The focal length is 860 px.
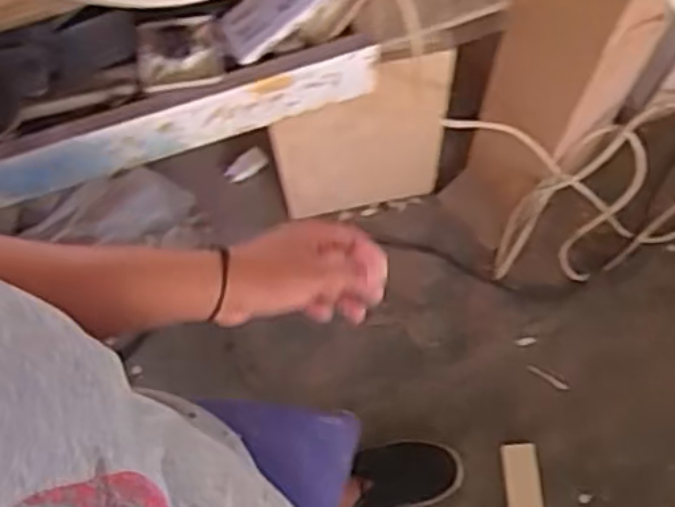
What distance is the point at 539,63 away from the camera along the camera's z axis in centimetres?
113.3

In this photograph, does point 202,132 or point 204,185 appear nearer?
point 202,132

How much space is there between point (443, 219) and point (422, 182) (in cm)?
10.9

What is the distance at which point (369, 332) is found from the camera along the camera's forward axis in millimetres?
1531

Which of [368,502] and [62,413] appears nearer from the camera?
[62,413]

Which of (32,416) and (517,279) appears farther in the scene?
(517,279)

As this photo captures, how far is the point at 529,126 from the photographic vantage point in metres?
1.218

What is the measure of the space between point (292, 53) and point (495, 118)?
419 millimetres

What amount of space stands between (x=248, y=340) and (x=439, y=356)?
1.206ft

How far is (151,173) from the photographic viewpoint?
1.627 metres

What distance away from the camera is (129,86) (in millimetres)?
928

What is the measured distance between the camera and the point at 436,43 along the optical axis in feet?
3.738

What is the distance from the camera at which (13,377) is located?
29.8 centimetres

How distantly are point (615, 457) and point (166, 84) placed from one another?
0.954 meters

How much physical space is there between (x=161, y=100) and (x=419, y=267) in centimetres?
68.5

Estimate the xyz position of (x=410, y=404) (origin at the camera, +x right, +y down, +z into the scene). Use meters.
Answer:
(0.126, 0.259, 1.486)

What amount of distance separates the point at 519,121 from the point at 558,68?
0.394 feet

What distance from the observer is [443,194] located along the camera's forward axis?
1.586 meters

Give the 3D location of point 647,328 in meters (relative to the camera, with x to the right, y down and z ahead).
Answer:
(0.538, 0.130, 1.491)

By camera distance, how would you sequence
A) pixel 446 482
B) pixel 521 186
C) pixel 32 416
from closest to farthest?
1. pixel 32 416
2. pixel 446 482
3. pixel 521 186

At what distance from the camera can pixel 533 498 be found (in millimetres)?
1395

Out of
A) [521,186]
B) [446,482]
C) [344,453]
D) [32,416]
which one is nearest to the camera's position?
[32,416]

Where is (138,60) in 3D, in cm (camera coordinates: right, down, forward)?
(-21.2, -20.5, 92.4)
